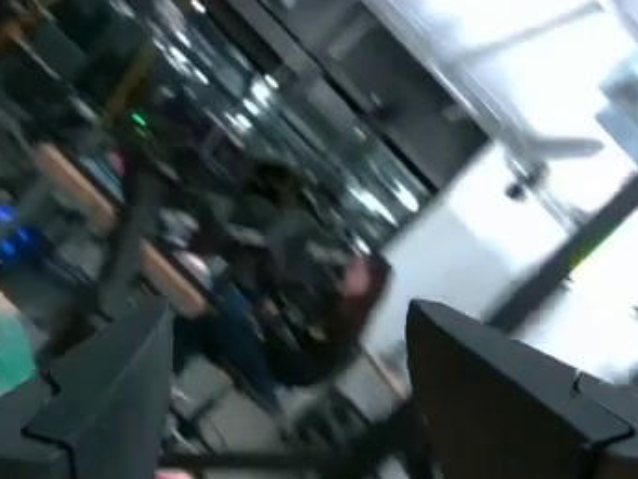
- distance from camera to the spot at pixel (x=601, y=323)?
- 4.419 m
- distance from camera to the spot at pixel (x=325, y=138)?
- 4.760 m
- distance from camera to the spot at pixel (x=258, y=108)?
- 4.604 m
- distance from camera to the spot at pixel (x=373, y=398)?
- 4.906 m
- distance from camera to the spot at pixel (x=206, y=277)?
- 2.175 m
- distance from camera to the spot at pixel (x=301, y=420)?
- 4.851 m
